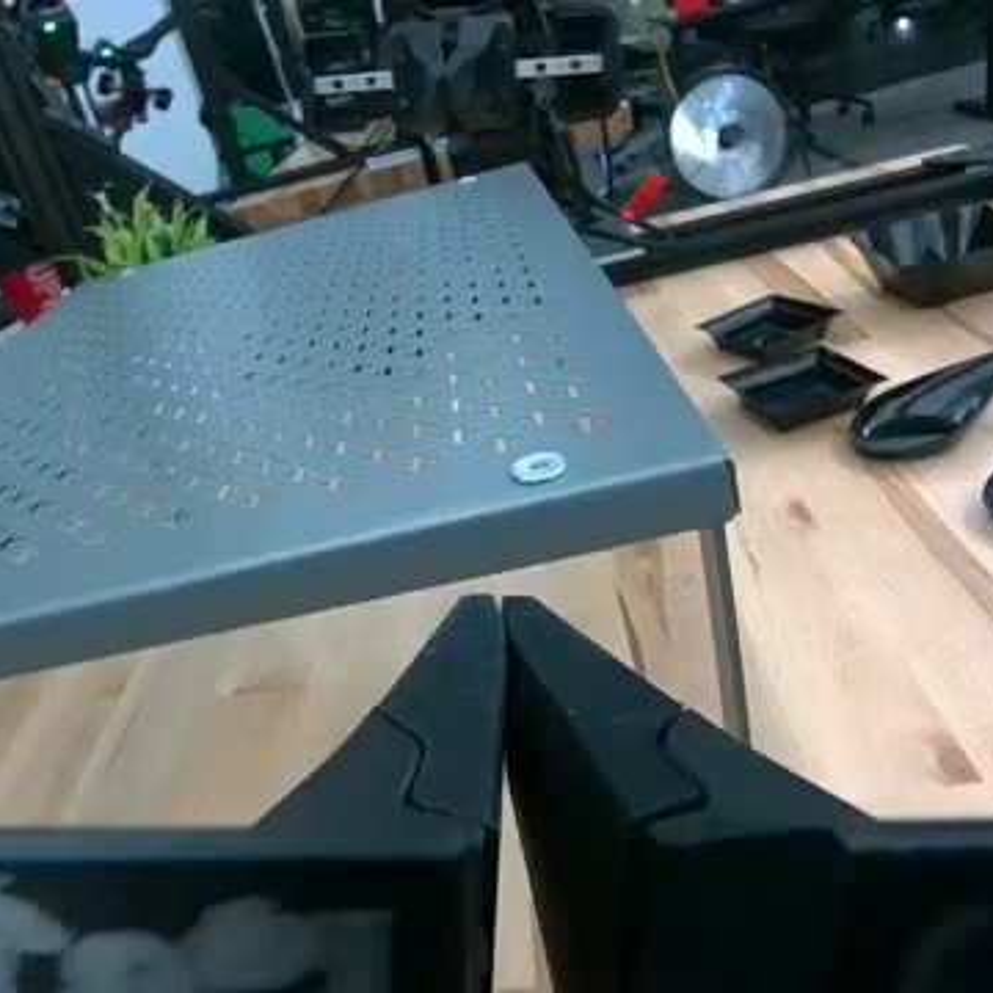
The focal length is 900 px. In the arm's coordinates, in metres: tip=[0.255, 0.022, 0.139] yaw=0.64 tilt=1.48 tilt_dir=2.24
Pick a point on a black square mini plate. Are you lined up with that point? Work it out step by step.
Black square mini plate: at (812, 384)
Spot straight below the gripper: below the image
Offset right in the image ≈ 0.153 m
Offset up in the image ≈ 0.348 m
Image right, in the arm's axes = (cos(yaw), sin(yaw)) = (cos(0.64), sin(0.64)) = (0.802, 0.597)
Image up, in the arm's axes = (-sin(yaw), cos(yaw)) = (-0.597, 0.802)
Move = offset right * image right + offset up * image up = 0.153 * (0.802, 0.597) + 0.348 * (-0.597, 0.802) = (-0.085, 0.370) m
Goal = tip + move = (0.255, 0.022) + (-0.085, 0.370) = (0.170, 0.392) m
Length of the move = sqrt((-0.085)^2 + 0.370^2) = 0.380 m
Lined up (within 0.02 m)? 0.380 >= 0.02, so no
